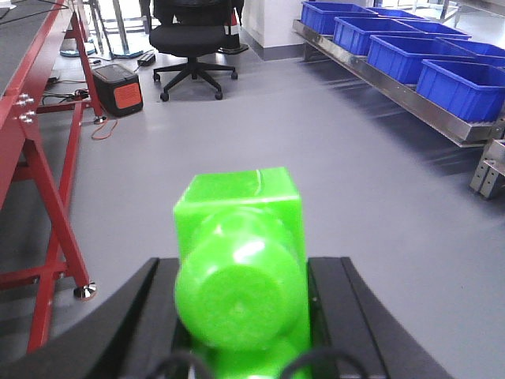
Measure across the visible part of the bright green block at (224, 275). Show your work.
Physical size: about 2.8 cm
Edge pixels: (177, 278), (306, 271)
Size in the image = sqrt((306 - 177)^2 + (278 - 271)^2) = 129 px
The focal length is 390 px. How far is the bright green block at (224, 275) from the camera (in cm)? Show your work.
Distance = focal length * physical size / size in the image = 390 * 2.8 / 129 = 8.5 cm
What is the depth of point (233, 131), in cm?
233.4
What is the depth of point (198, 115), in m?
2.50
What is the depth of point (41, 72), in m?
1.17
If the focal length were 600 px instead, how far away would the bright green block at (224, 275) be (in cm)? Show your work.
Distance = focal length * physical size / size in the image = 600 * 2.8 / 129 = 13.0 cm
